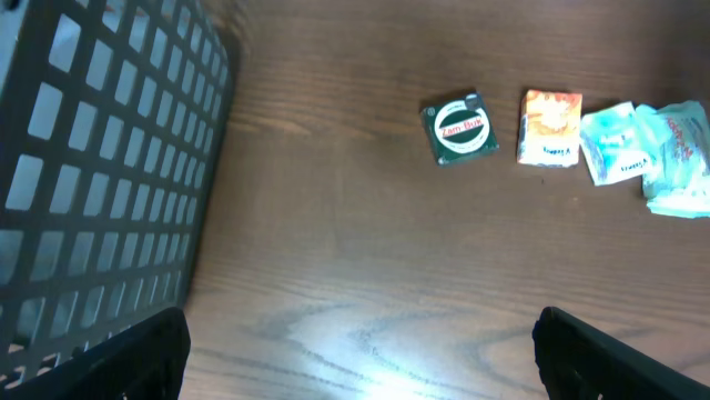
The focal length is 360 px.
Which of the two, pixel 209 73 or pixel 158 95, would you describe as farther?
pixel 209 73

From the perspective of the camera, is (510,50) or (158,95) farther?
(510,50)

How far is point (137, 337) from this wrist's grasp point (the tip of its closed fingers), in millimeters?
51

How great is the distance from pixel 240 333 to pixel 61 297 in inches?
8.31

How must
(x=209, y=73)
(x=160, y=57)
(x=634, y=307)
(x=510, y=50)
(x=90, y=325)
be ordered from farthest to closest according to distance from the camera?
(x=510, y=50)
(x=634, y=307)
(x=209, y=73)
(x=160, y=57)
(x=90, y=325)

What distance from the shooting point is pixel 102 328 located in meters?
0.24

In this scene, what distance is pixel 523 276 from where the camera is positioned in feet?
1.23

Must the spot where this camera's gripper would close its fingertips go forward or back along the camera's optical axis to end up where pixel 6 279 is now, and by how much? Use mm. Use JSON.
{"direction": "forward", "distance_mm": 67}

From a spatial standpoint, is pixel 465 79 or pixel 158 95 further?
pixel 465 79

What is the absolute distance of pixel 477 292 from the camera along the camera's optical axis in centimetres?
37.5

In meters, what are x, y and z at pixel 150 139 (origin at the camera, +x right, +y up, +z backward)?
(-0.150, 0.044, -0.258)

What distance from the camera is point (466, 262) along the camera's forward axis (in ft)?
1.25

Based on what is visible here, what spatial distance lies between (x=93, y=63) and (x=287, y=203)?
0.23m

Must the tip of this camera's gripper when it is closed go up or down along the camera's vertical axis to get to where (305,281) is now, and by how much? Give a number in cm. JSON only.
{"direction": "down", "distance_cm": 5.3}

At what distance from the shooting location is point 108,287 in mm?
239

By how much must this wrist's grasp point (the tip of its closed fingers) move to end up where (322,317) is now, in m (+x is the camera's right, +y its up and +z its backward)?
(-0.037, -0.089, -0.287)

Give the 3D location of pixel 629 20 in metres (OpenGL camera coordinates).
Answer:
(0.305, 0.202, -0.400)

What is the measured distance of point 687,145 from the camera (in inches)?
13.36

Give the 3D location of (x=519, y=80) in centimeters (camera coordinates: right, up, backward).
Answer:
(18.1, 13.4, -40.0)

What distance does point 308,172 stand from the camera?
1.320 ft

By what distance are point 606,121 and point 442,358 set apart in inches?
11.43

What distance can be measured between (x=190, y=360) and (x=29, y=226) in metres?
0.27

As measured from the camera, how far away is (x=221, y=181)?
16.05 inches

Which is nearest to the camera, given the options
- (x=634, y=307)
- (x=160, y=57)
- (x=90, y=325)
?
(x=90, y=325)

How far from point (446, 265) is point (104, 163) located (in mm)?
310

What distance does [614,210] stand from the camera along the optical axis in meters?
0.38

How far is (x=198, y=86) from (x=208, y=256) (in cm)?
18.3
